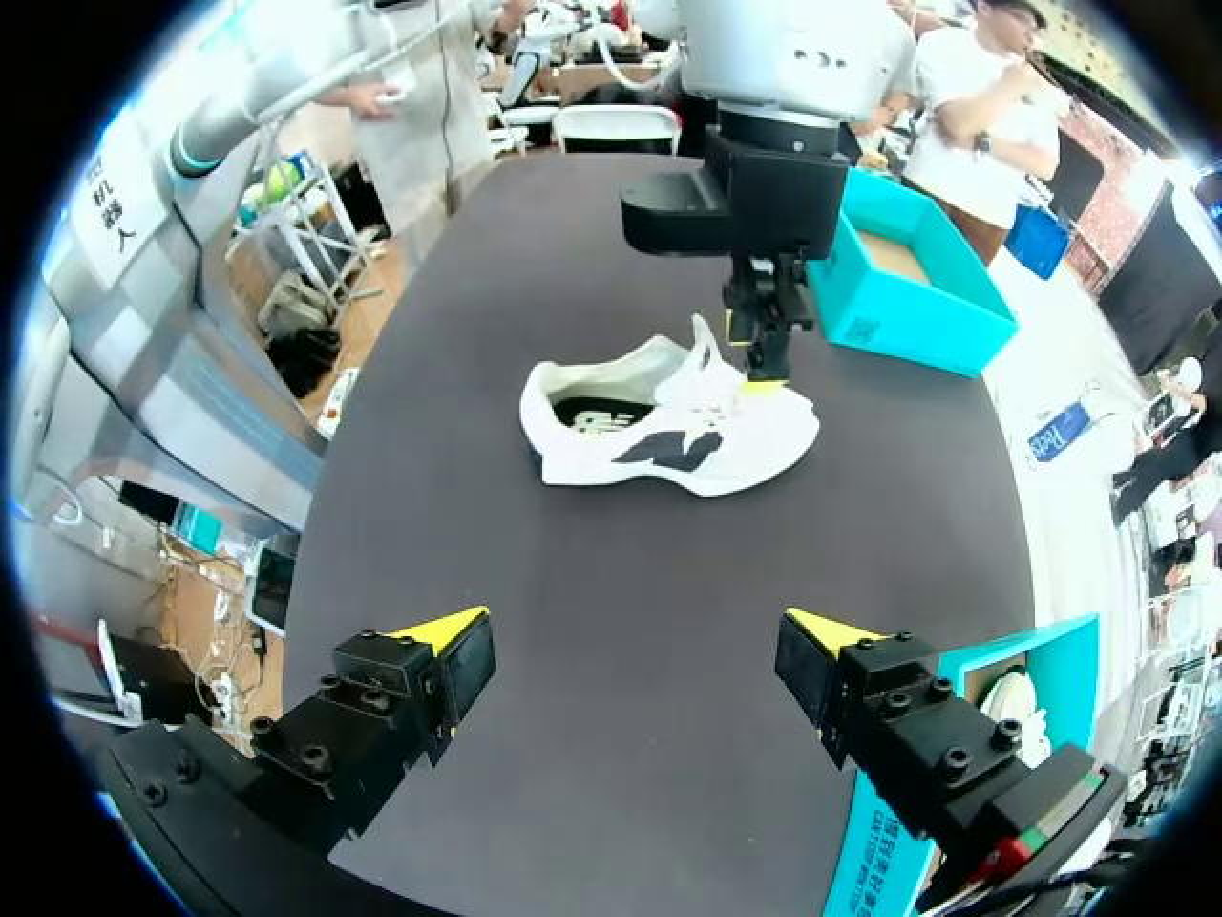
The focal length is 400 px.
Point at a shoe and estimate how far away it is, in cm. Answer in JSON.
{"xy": [669, 411], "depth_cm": 32.7}
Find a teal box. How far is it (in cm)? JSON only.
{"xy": [951, 323], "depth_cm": 39.6}
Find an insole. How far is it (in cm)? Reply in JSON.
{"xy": [592, 415], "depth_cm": 38.1}
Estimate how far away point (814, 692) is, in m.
0.08
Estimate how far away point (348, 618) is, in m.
0.33
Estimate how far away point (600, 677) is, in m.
0.32
